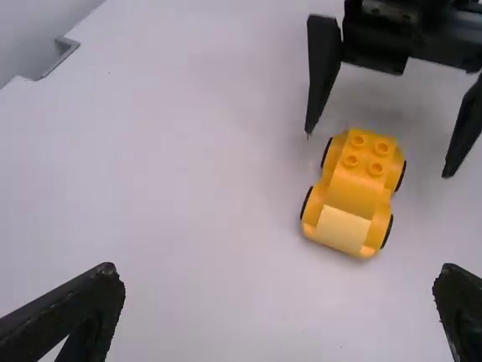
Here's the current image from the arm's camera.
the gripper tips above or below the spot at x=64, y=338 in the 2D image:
above
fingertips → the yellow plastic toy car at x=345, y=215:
12.3 centimetres
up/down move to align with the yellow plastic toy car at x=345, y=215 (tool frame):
down by 4.9 centimetres
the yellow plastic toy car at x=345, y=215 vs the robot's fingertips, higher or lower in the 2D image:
higher
